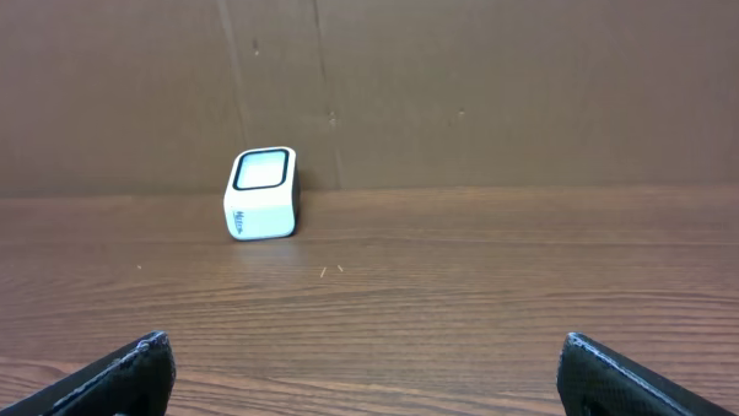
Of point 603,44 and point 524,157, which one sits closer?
point 603,44

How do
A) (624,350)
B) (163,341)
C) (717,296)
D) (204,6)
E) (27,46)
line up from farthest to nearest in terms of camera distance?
(27,46)
(204,6)
(717,296)
(624,350)
(163,341)

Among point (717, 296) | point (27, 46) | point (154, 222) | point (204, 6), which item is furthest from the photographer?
point (27, 46)

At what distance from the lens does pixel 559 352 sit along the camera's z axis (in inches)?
12.53

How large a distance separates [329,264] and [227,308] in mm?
120

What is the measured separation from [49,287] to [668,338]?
25.33 inches

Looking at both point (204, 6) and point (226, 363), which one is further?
point (204, 6)

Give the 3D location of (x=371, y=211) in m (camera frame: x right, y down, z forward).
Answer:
(0.003, 0.005, 0.576)

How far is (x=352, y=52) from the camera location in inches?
22.26

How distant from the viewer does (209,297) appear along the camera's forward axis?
423mm

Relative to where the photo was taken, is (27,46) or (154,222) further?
(27,46)

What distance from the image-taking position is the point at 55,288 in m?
0.465

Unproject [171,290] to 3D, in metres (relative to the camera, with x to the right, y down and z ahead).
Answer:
(-0.222, 0.092, 0.441)

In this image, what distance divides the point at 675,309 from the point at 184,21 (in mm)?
698

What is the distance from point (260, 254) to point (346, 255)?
11.1cm

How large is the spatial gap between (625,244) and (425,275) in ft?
0.747

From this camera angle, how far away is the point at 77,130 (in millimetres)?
707

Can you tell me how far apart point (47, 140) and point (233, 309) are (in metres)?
0.613

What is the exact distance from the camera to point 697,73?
506mm

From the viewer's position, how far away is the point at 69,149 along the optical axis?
728 millimetres

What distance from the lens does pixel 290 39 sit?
0.572 metres

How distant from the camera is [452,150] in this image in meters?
0.602

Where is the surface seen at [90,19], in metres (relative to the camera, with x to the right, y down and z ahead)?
(-0.438, -0.296, 0.611)
